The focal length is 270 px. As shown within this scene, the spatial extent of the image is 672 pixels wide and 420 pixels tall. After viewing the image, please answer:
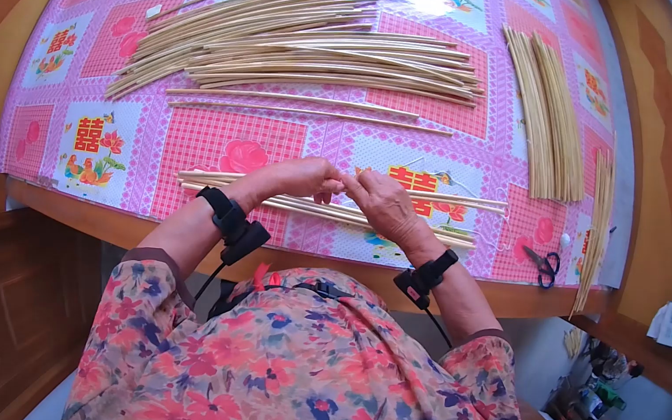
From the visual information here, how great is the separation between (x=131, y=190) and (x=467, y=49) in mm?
843

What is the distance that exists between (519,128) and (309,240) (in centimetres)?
58.3

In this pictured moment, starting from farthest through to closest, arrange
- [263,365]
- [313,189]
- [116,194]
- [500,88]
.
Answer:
[500,88]
[116,194]
[313,189]
[263,365]

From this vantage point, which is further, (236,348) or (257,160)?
(257,160)

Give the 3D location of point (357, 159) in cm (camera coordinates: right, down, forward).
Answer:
(4.1, -9.6, 50.6)

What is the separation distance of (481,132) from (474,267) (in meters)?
0.307

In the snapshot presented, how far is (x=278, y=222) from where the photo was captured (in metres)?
0.500

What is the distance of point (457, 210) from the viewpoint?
0.533 m

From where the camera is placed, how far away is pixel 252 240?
13.35 inches

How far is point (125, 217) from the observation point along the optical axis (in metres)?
0.457

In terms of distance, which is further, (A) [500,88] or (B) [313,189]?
(A) [500,88]

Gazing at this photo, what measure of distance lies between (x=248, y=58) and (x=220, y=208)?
0.341 m

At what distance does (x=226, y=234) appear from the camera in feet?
1.009

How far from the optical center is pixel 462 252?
556 millimetres

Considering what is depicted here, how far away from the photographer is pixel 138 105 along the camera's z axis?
448 millimetres

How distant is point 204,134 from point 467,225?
0.576 meters

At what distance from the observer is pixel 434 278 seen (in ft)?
1.193

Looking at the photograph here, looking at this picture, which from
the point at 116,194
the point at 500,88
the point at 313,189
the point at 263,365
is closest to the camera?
the point at 263,365

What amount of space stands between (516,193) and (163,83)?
2.800 ft

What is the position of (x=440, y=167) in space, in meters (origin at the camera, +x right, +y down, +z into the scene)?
(0.216, -0.087, 0.527)

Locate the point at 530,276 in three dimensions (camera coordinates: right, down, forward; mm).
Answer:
(525, 174, 573)

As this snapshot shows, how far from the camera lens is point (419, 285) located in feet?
1.288

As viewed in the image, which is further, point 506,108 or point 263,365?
point 506,108
